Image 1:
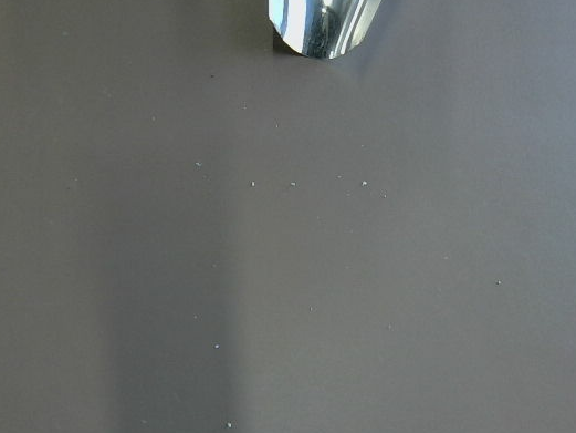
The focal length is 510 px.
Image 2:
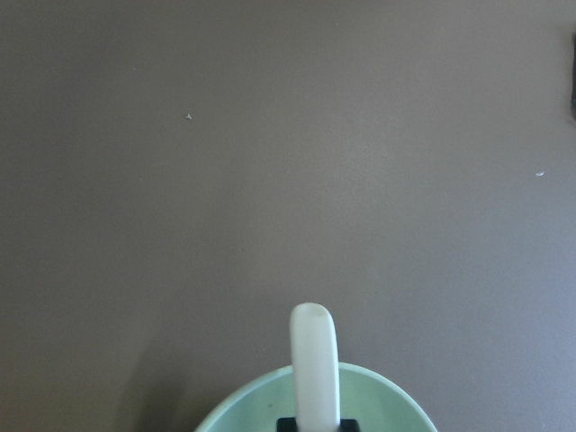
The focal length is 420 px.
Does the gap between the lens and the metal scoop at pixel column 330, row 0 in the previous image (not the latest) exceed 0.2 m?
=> Yes
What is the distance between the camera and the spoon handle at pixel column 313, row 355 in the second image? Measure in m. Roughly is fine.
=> 0.15 m
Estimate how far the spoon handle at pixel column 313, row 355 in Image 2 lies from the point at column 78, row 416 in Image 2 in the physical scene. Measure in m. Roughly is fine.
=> 0.13 m
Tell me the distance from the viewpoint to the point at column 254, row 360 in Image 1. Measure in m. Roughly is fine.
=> 0.38 m
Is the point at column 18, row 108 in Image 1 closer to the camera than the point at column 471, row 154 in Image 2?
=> No
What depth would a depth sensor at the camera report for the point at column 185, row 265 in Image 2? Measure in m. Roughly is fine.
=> 0.23 m
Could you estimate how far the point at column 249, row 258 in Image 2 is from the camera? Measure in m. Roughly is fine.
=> 0.24 m
